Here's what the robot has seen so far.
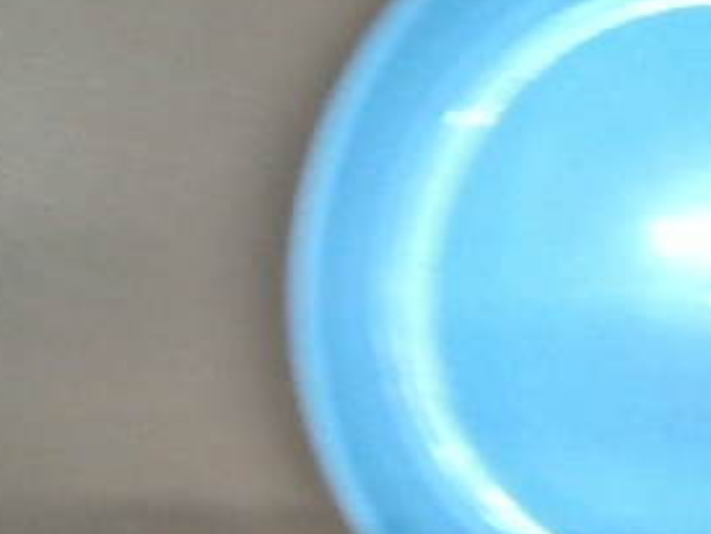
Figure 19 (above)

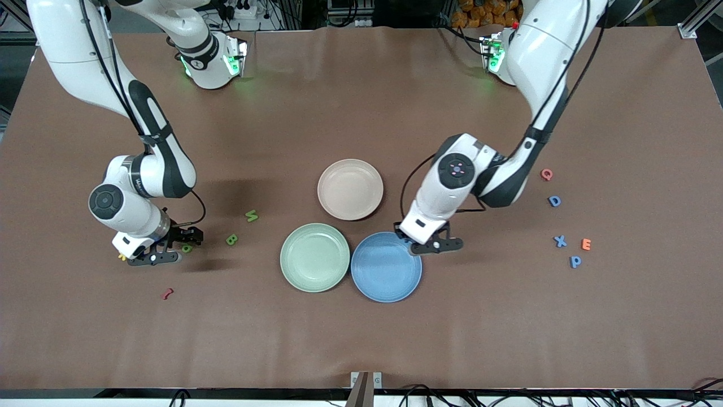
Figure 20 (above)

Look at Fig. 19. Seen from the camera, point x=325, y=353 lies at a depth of 8.5 in.
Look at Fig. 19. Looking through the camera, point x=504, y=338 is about 9.2 in away.
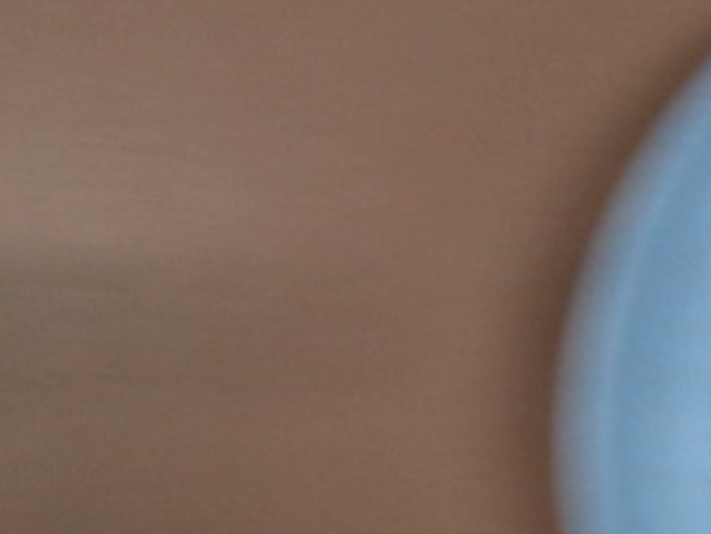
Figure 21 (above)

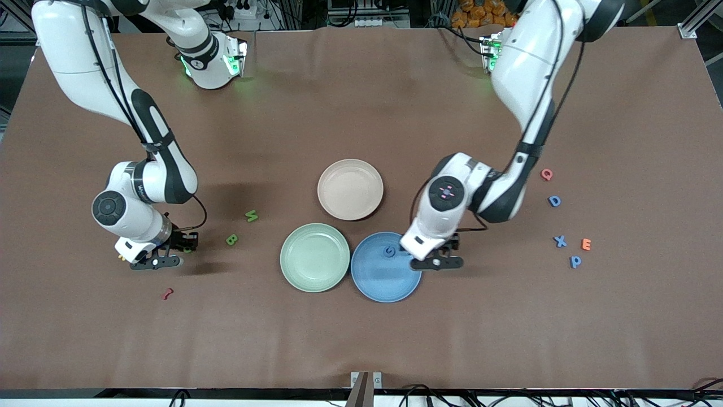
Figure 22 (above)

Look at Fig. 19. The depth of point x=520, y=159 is 9.1 in.
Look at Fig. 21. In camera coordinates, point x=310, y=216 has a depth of 8.3 in.
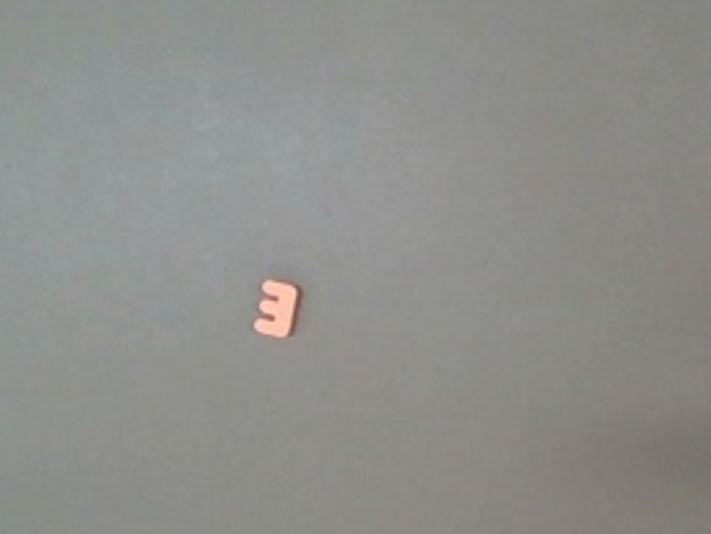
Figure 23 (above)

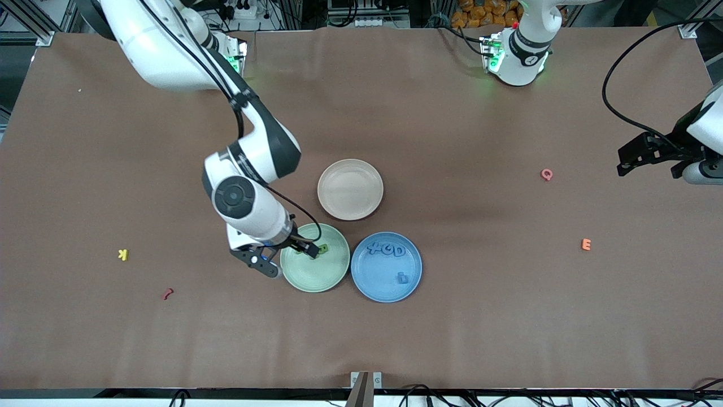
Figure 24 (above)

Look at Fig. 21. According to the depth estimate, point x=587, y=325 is 7.8 in from the camera.
